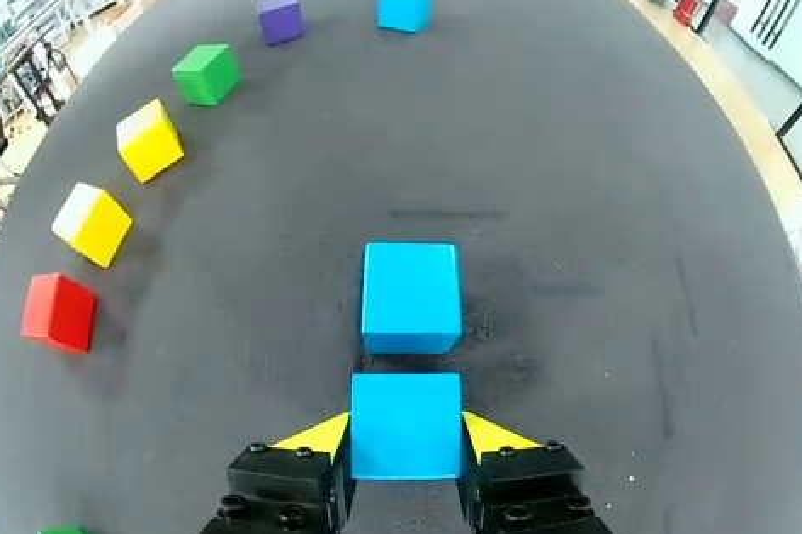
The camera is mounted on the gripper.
**I want to know how far the blue cube is from the camera. Measure in millimeters. Roughly is fine. Leave out the unit.**
92

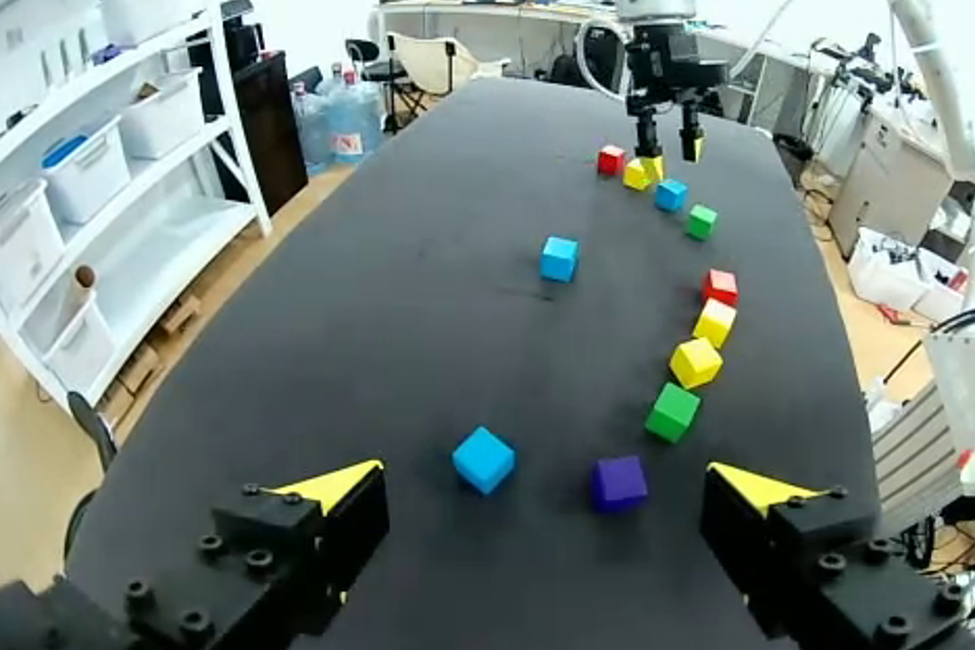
**I want to know how far the blue cube is from the camera. Measure in millimeters. Roughly is fine. Leave out the unit.**
279

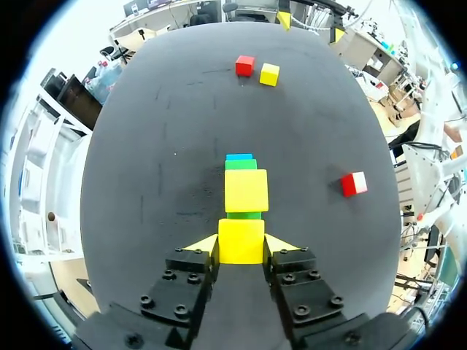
**I want to know how far the stacked yellow cube at (246, 189) is from the camera. Measure in millimeters. Roughly is fine. Leave out the unit.**
108

